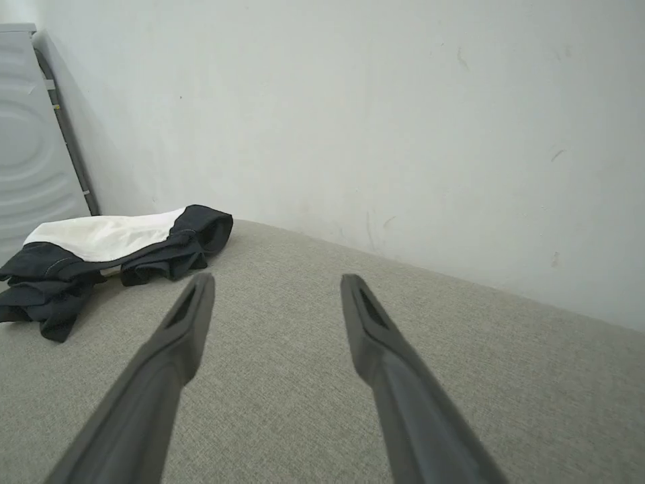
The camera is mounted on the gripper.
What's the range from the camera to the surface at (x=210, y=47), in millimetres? The camera is 652 millimetres from the surface at (x=210, y=47).
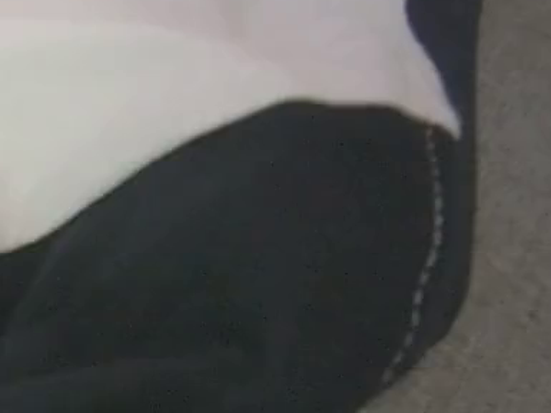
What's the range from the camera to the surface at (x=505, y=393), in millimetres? The camera is 136 millimetres from the surface at (x=505, y=393).
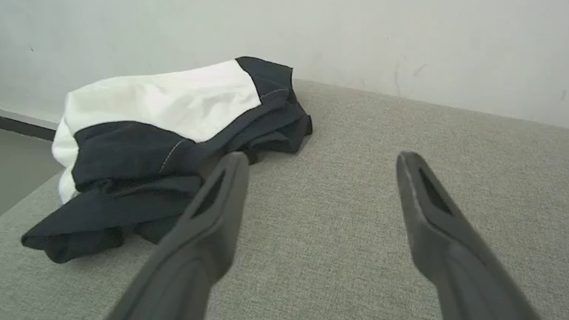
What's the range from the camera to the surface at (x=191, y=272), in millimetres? The camera is 76 millimetres from the surface at (x=191, y=272).
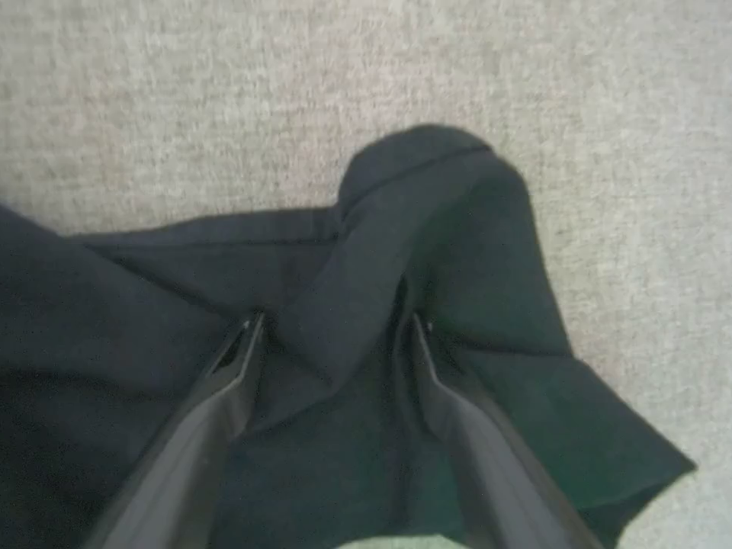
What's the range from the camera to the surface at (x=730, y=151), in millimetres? The camera is 132 millimetres from the surface at (x=730, y=151).
